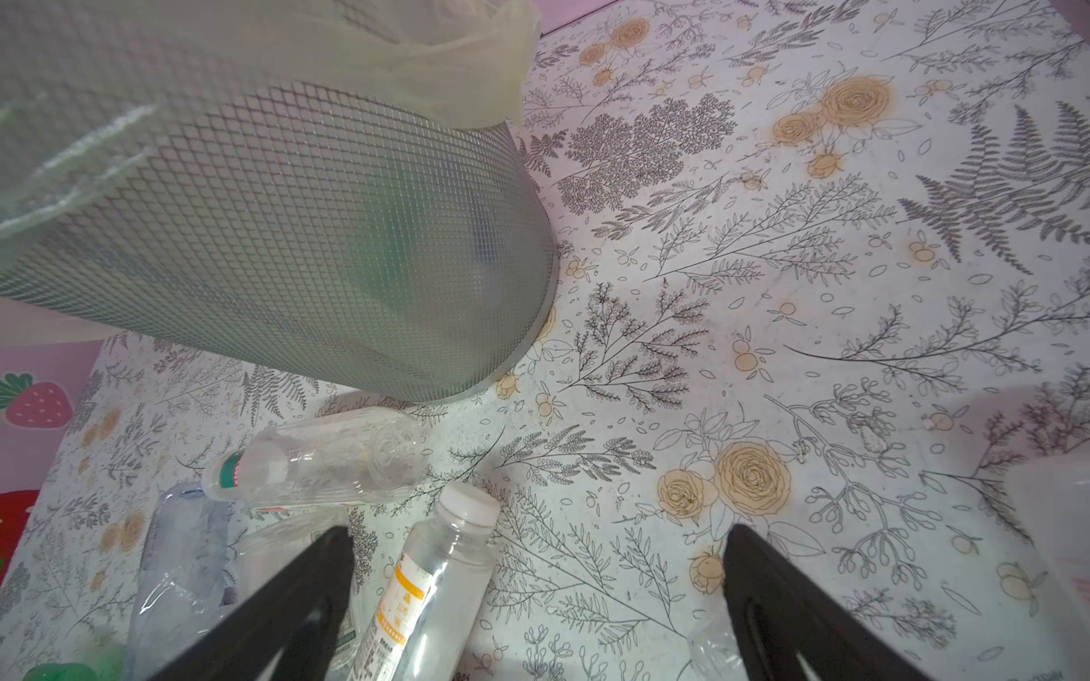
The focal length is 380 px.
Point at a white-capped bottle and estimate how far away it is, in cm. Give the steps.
Location: (418, 632)
Endpoints: (392, 575), (477, 609)
Apparent size = sqrt((477 - 392)^2 + (609 - 575)^2) = 92 px
Physical size: about 5.5 cm
Depth = focal length * physical size / apparent size = 380 * 5.5 / 92 = 22.7 cm
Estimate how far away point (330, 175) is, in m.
0.14
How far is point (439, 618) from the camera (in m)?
0.22
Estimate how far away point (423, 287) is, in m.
0.20
